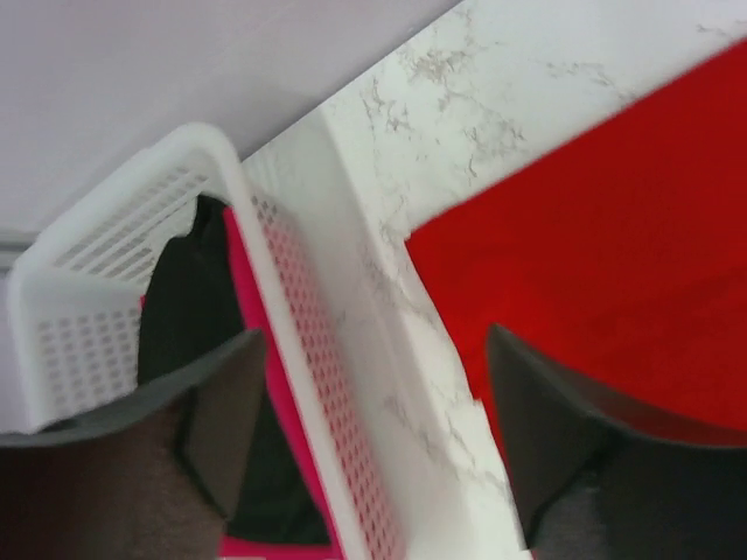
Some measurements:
gripper advance to level with the red cloth located at (605, 253) (cm): 9.9
remaining stroke from the jaw tips to the basket located at (76, 286) (cm): 16.4
the red cloth located at (605, 253) side-to-side offset relative to the gripper (cm; count right as positive): 13.2
the basket located at (76, 286) L/R of the fingertips: left
